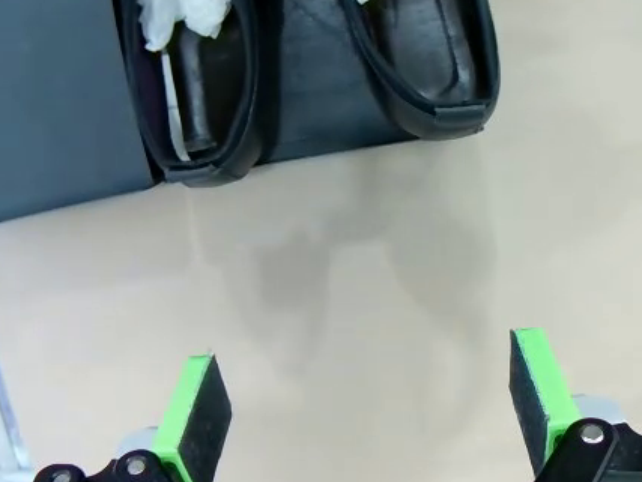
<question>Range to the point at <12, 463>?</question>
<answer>roughly 153.9cm</answer>
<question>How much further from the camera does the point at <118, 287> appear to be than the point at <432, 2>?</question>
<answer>roughly 12.6cm</answer>
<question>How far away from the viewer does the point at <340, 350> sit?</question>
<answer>roughly 41.6cm</answer>
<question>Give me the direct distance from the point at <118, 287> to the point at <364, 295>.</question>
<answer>roughly 20.2cm</answer>
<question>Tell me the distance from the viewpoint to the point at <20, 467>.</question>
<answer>roughly 153.6cm</answer>
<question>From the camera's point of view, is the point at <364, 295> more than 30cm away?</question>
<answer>yes</answer>
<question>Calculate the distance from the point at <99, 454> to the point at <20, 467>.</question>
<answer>roughly 147.7cm</answer>
